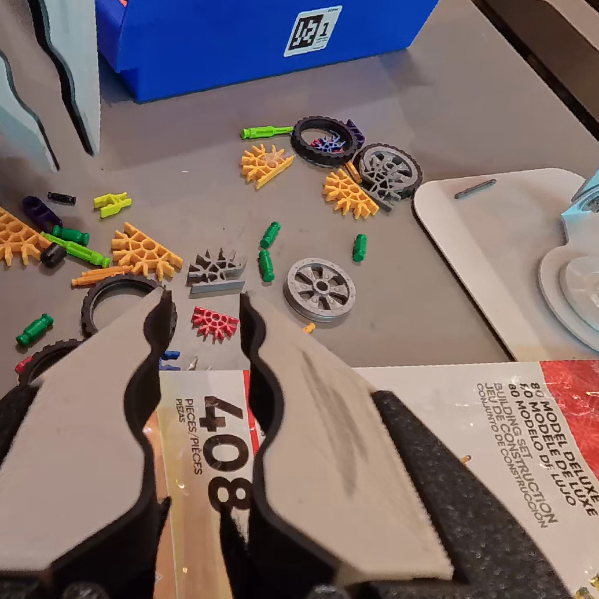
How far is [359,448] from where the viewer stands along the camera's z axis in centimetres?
8.3

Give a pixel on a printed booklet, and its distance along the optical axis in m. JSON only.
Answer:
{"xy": [592, 500], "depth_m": 0.234}

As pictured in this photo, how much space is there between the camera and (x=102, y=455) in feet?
0.237

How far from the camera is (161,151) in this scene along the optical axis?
286mm

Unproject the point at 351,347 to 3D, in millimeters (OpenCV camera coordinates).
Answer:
(23, 27, 249)

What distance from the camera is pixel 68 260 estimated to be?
21.9 cm

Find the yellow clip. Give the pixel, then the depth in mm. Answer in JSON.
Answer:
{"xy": [110, 200], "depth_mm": 245}

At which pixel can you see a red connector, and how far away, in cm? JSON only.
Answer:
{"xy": [215, 322], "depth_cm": 22.4}

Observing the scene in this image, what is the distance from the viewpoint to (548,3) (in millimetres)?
621

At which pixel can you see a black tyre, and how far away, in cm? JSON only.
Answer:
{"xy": [113, 295], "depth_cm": 21.7}

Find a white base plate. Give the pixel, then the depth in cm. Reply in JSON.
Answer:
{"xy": [496, 248], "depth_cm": 33.0}

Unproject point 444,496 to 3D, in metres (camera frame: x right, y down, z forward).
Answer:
(0.022, 0.032, 0.076)

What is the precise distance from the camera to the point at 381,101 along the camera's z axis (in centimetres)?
39.7

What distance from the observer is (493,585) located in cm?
6.4

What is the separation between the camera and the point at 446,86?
1.450 ft
